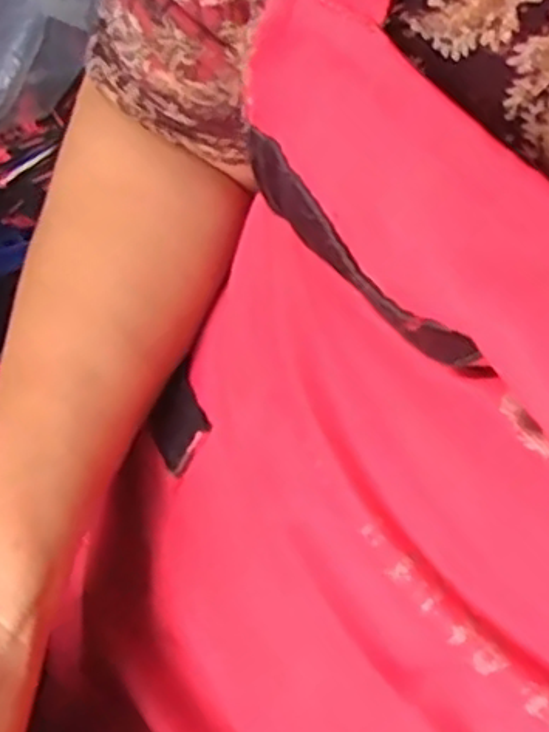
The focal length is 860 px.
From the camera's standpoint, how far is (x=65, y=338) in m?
0.318

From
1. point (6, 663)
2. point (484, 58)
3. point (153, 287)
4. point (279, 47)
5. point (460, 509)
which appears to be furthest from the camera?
point (153, 287)

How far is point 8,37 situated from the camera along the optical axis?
0.594 meters

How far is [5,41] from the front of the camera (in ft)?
1.946

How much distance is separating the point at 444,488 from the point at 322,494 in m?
0.042

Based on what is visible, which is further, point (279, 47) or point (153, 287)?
point (153, 287)

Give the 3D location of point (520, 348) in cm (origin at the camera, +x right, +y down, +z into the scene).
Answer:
(4.5, -0.4, 16.1)

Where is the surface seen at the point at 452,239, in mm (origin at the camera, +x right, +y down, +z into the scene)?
(35, -25, 168)

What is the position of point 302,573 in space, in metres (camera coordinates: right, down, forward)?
(0.008, 0.063, 0.274)

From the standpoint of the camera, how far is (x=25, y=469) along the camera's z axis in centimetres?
29.5

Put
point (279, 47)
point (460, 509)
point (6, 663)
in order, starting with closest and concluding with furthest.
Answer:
point (279, 47), point (460, 509), point (6, 663)

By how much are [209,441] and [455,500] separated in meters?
0.109

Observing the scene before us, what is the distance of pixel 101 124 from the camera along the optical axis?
1.128ft

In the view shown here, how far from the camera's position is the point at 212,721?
0.317 m

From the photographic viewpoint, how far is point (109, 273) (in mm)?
324

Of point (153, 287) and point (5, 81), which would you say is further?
point (5, 81)

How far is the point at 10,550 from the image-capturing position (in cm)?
27.5

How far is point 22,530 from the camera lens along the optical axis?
0.915ft

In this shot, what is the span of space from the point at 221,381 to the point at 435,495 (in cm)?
10.6

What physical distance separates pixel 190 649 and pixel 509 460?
16.0 cm

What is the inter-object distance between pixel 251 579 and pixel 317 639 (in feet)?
0.112

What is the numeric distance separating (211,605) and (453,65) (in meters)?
0.209
